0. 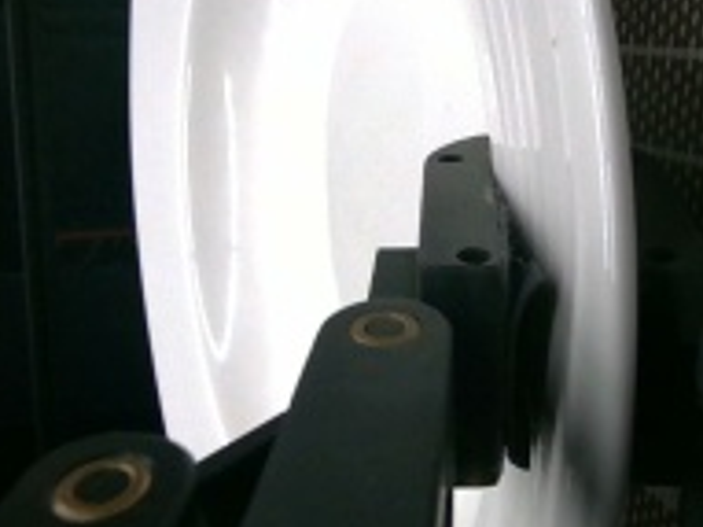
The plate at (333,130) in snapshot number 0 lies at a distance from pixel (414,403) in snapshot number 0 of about 0.16 m.
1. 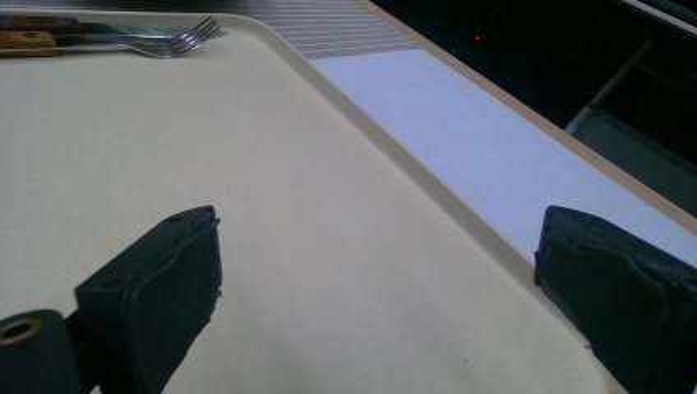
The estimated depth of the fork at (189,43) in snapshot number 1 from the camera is 0.27 m.
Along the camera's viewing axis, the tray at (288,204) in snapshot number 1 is 0.20 m out.
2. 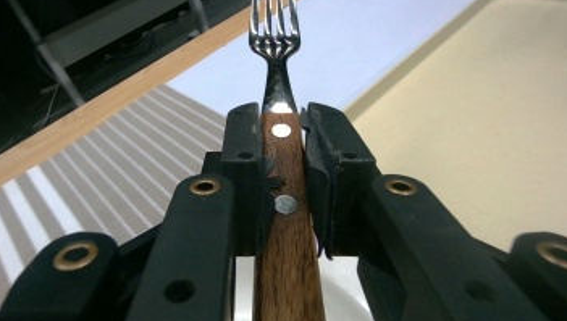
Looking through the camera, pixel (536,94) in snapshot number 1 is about 1.57 m away.
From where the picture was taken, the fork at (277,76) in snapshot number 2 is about 0.14 m away.
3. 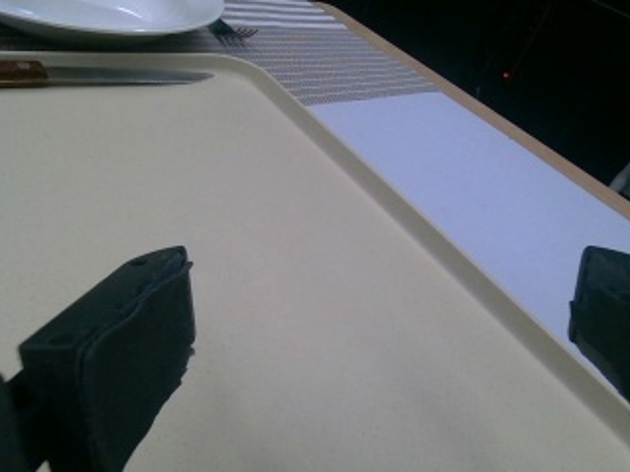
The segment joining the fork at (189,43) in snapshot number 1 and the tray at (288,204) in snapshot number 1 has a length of 0.17 m.
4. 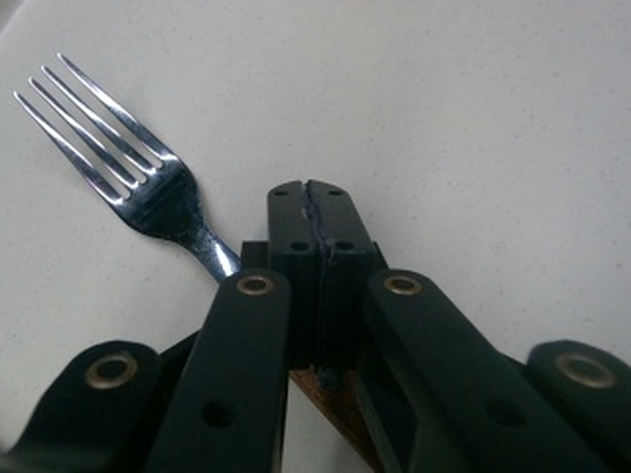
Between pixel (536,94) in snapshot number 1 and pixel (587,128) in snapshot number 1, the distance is 0.25 m.
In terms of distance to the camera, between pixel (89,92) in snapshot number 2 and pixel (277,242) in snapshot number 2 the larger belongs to pixel (89,92) in snapshot number 2.
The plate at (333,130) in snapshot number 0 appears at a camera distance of 0.22 m.
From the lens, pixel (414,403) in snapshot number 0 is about 0.07 m away.
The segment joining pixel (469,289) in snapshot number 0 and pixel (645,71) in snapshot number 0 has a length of 0.08 m.
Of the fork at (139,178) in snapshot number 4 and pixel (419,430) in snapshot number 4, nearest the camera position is pixel (419,430) in snapshot number 4.
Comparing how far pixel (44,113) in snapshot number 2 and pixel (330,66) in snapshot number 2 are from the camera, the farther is pixel (44,113) in snapshot number 2.
